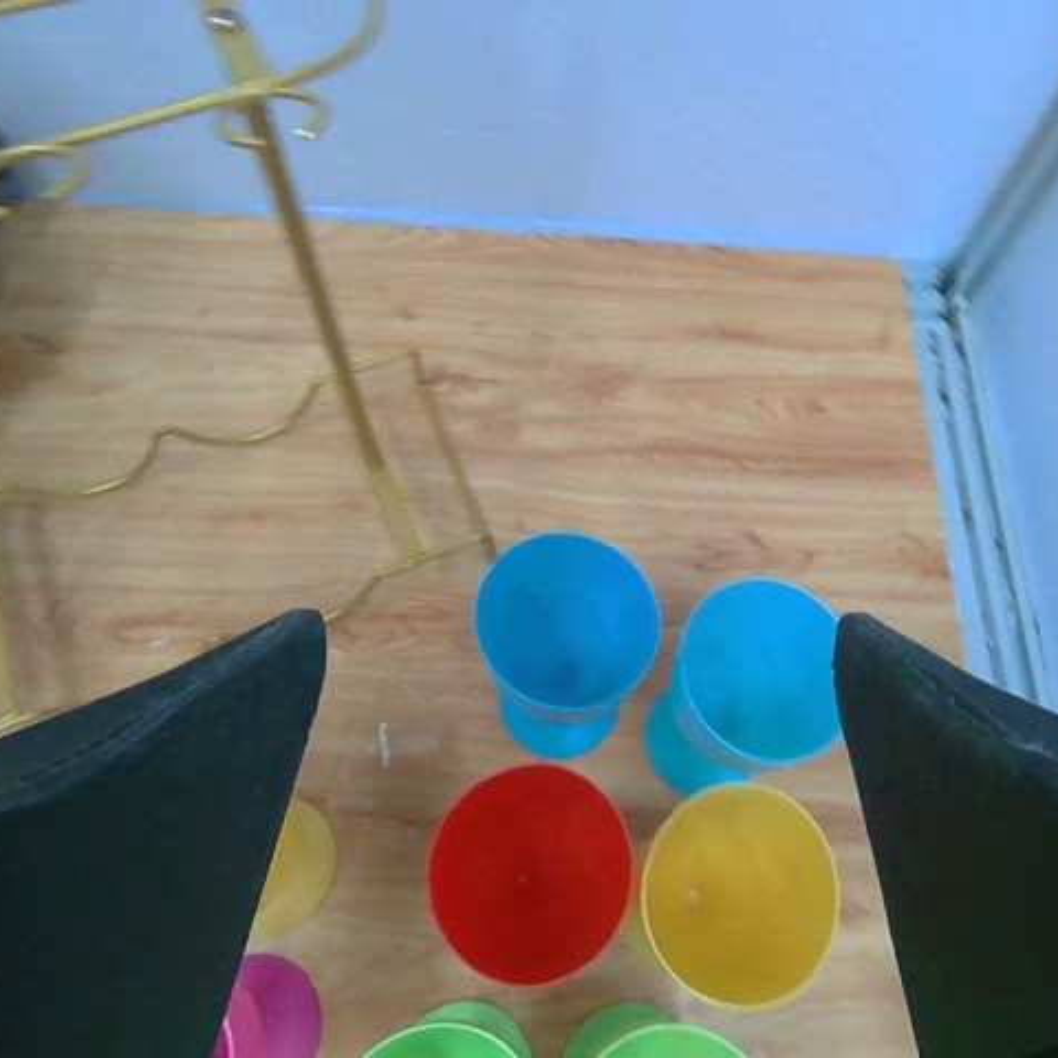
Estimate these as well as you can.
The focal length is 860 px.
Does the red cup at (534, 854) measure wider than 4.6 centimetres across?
Yes.
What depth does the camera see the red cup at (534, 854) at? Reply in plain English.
Relative to the camera, the red cup at (534, 854) sits at a depth of 38.0 centimetres.
